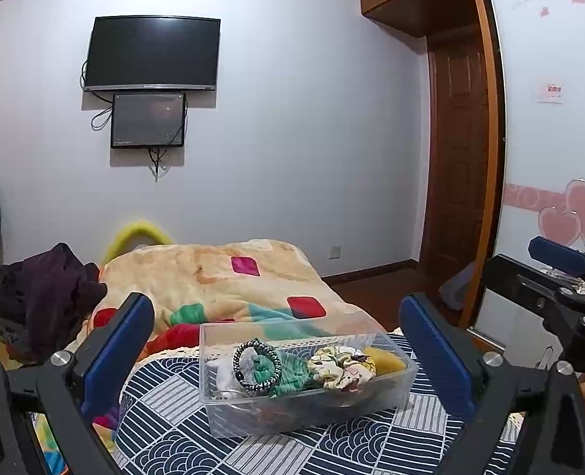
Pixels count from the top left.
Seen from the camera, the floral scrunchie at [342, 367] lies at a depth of 0.315 m.
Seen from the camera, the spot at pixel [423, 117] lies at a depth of 2.159 m.
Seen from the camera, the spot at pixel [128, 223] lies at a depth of 1.439 m.
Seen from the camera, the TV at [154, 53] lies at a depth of 1.192 m.
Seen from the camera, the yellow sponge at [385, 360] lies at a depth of 0.323 m.
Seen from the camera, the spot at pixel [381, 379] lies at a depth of 0.304 m.
